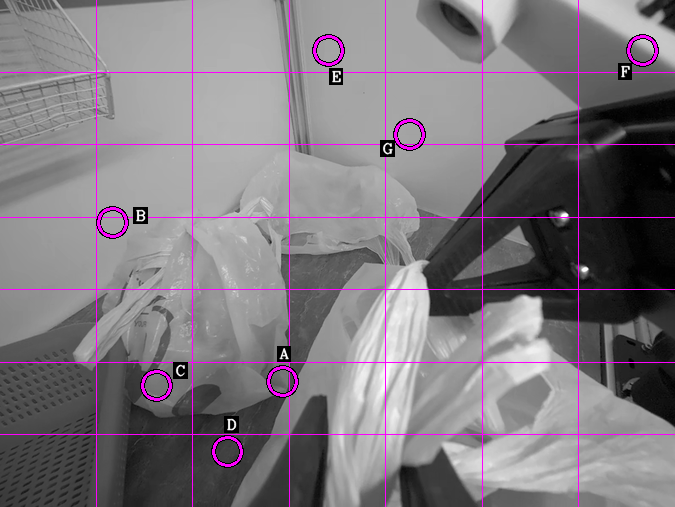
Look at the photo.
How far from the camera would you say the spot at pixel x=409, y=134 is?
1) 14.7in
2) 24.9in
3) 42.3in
2) 24.9in
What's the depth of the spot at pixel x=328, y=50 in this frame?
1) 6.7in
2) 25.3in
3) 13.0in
2) 25.3in
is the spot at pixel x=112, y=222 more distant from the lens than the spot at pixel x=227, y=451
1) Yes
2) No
1) Yes
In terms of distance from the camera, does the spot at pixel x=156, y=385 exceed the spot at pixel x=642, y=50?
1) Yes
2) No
1) Yes
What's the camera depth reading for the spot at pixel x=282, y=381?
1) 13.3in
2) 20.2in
1) 13.3in
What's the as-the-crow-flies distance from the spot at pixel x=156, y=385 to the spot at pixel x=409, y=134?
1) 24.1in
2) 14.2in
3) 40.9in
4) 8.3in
1) 24.1in
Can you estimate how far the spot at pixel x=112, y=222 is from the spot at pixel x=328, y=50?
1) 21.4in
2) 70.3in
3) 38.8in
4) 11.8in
1) 21.4in
